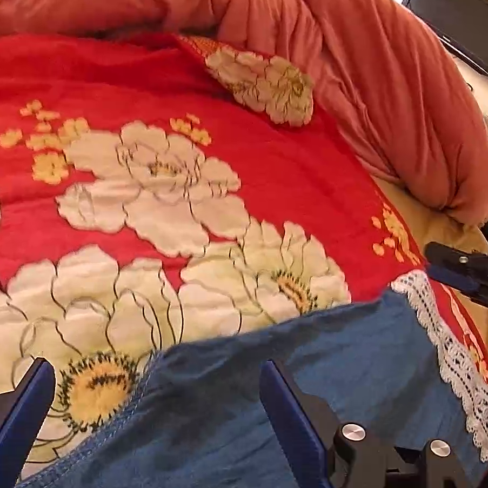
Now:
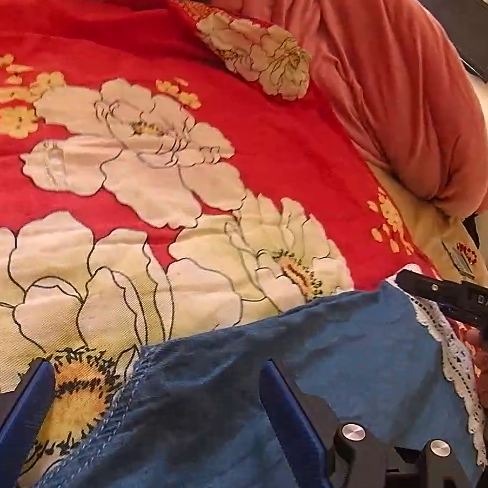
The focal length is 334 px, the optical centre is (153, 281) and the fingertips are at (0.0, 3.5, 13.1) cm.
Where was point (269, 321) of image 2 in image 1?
[264, 330]
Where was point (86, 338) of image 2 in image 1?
[113, 344]
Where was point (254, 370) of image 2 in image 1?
[251, 371]
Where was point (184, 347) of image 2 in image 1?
[186, 350]
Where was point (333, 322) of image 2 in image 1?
[324, 332]
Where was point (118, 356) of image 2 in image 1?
[138, 359]
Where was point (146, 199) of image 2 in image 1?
[161, 232]
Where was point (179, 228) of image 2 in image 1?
[189, 257]
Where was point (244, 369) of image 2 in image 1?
[236, 368]
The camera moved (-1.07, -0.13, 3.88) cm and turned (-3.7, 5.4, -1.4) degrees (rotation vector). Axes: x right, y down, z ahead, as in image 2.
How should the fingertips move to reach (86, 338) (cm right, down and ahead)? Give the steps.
Same point in image 1: (113, 344)
Lens distortion: too large to triangulate
Estimated depth ≈ 13.0 cm
Right of the camera = (x − centre x) × depth / focal length = (86 − 153) × 13.0 / 334 = -2.6 cm
Down from the camera = (y − centre y) × depth / focal length = (338 − 281) × 13.0 / 334 = 2.2 cm
Offset = (right, down, depth) − fingertips = (-2.6, 2.2, 13.0) − (0.0, 3.5, 13.1) = (-2.6, -1.3, -0.1) cm
Between the fingers? maybe
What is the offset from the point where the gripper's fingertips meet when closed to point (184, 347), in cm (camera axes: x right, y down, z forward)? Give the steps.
Same point in image 1: (186, 350)
Lens distortion: small
With the camera's turn undone = (186, 350) rotated by (3.7, -5.4, 1.4) degrees = (153, 328)
Parallax in x = 153 − 184 = -31 px
Pixels from centre = 153 − 153 = 0 px
Depth = (focal length × move right − pixels from centre × move ahead) / parallax = (334 × (-1.07) − 0 × 3.88) / (-31) = (-357.38 − 0) / (-31) = -357.38 / (-31) = 11.5 cm
Right of the camera = (x − centre x) × depth / focal length = (184 − 153) × 11.5 / 334 = 1.1 cm
Down from the camera = (y − centre y) × depth / focal length = (347 − 281) × 11.5 / 334 = 2.3 cm
Offset = (right, down, depth) − fingertips = (1.1, 2.3, 11.5) − (0.0, 3.5, 13.1) = (1.1, -1.2, -1.6) cm
Between the fingers? maybe
